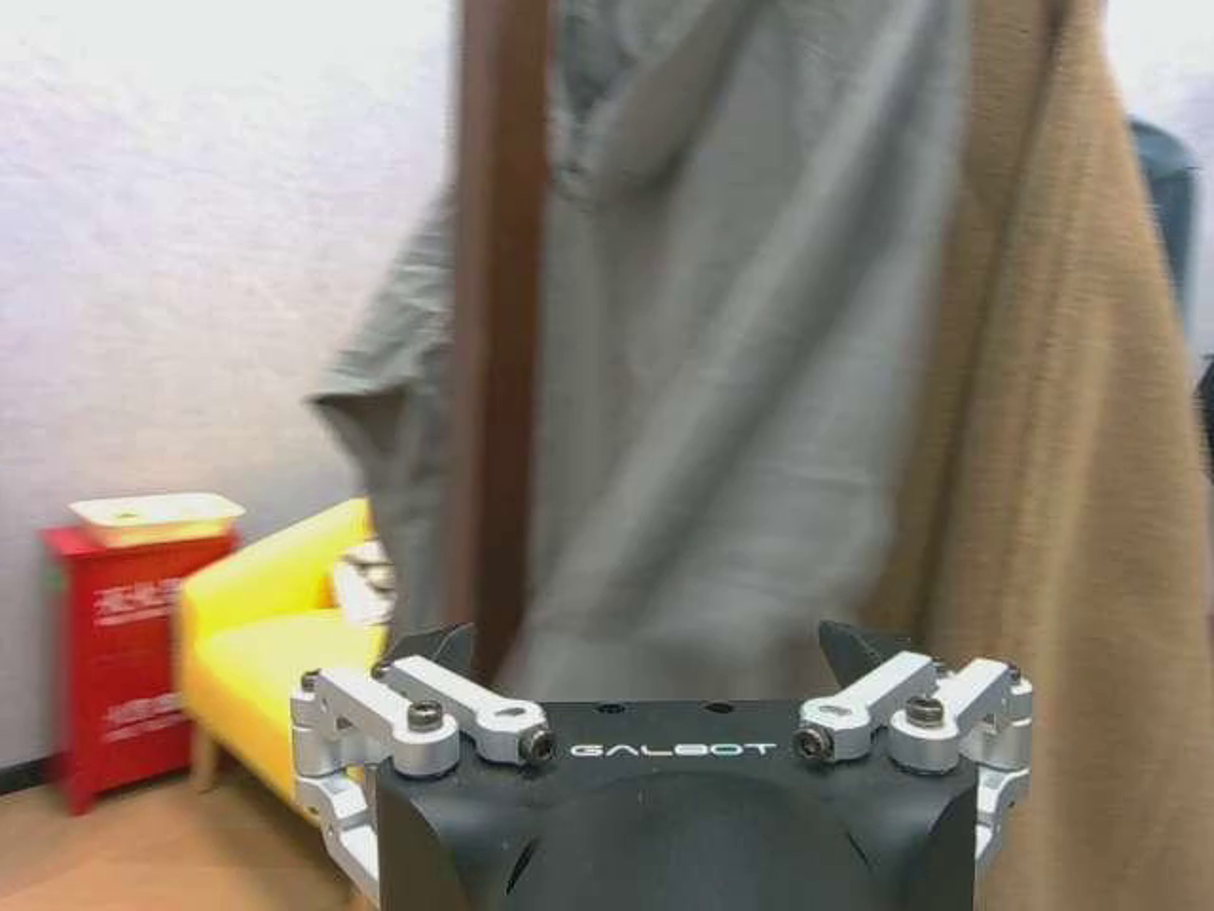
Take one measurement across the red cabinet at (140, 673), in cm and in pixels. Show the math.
Real size ≈ 53.3 cm
Edges: (140, 545), (140, 779)
Size in the image = 779 − 545 = 234 px
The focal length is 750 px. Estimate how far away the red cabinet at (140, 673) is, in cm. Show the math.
Depth = focal length × real size ÷ size in the image = 750 × 53.3 ÷ 234 = 170.8 cm
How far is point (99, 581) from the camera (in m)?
1.548
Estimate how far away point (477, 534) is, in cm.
33.2
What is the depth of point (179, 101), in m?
1.676
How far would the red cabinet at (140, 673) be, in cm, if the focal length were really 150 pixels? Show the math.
Depth = focal length × real size ÷ size in the image = 150 × 53.3 ÷ 234 = 34.2 cm
